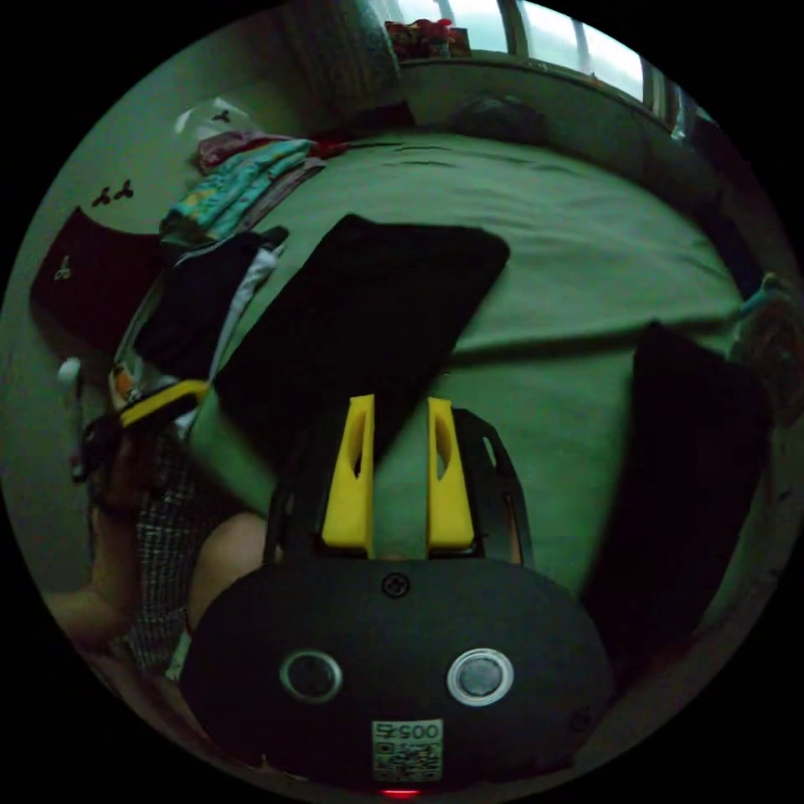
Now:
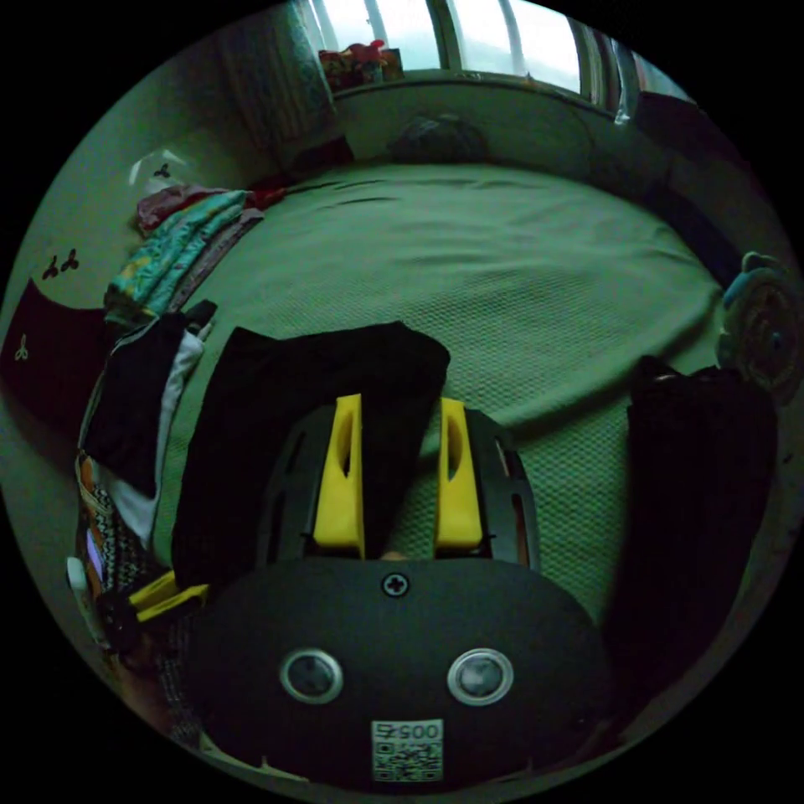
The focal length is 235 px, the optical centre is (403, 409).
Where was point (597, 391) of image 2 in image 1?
[609, 341]
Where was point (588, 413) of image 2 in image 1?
[600, 356]
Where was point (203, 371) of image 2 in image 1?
[272, 285]
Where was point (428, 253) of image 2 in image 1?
[484, 215]
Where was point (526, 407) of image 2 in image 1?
[550, 338]
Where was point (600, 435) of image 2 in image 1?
[608, 375]
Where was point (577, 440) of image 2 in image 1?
[588, 374]
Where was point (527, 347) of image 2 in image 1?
[556, 299]
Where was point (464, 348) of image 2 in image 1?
[506, 289]
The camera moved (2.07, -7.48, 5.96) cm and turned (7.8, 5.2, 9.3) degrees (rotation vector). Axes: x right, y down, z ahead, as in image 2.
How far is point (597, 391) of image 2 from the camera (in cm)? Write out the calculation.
In image 1: (609, 341)
Lens distortion: too large to triangulate
Depth by eye ≈ 20.0 cm
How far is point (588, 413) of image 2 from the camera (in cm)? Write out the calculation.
In image 1: (600, 356)
Lens distortion: too large to triangulate
Depth by eye ≈ 20.5 cm
